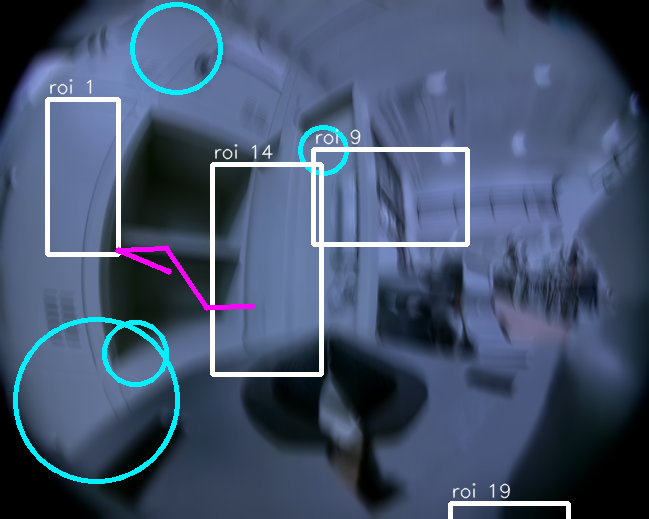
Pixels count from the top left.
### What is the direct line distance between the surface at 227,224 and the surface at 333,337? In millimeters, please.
About 507 mm.

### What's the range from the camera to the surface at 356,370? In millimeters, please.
About 75 mm.

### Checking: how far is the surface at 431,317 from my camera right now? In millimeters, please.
About 131 mm.

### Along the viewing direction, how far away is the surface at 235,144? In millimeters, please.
About 251 mm.

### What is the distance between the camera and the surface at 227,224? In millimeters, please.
About 444 mm.

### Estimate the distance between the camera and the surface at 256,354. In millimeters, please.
About 74 mm.

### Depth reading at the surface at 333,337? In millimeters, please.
About 98 mm.

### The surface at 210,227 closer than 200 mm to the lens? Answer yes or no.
No.

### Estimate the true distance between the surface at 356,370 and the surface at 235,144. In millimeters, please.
About 410 mm.

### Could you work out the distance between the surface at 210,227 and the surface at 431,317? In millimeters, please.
About 710 mm.

